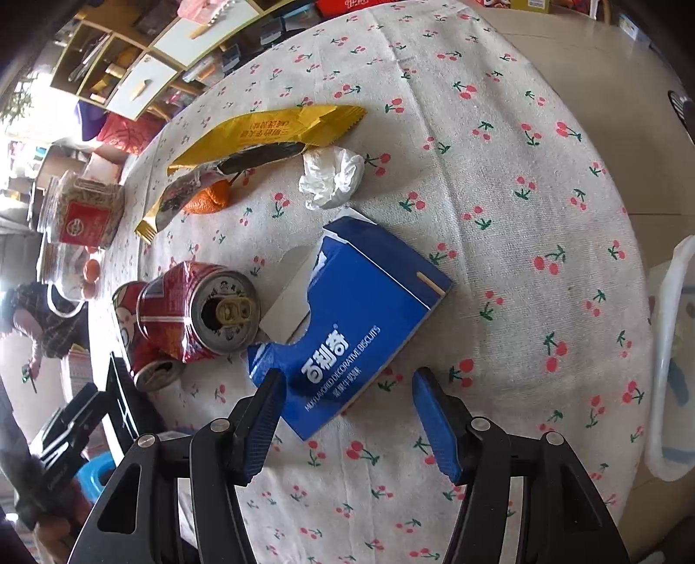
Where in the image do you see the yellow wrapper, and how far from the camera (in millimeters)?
[269, 132], 139 millimeters

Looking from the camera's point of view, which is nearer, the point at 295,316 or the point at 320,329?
the point at 320,329

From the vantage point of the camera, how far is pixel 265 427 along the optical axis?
88 millimetres

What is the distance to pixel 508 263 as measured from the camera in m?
0.102

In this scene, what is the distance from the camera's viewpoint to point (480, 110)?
10.5cm

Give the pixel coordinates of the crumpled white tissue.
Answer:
(332, 178)

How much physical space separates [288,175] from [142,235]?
0.103 meters

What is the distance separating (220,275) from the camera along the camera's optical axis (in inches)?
5.11

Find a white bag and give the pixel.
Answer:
[673, 359]

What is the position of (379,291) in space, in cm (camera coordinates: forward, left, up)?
(10.6, -1.2, 0.5)

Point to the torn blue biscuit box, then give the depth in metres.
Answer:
(369,329), 0.107 metres

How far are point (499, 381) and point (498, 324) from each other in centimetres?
2.5

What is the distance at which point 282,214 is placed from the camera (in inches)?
5.93

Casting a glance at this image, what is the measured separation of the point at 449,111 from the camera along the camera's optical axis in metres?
0.111

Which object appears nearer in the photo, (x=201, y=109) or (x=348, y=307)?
(x=348, y=307)

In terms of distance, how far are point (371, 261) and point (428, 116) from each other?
9.3 cm

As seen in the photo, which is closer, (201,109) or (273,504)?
(273,504)

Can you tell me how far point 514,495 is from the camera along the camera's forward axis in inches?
3.55

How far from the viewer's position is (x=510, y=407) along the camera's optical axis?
3.85 inches

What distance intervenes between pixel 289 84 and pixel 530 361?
0.809 ft

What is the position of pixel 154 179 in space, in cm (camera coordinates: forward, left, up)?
(22.7, 22.8, 14.8)
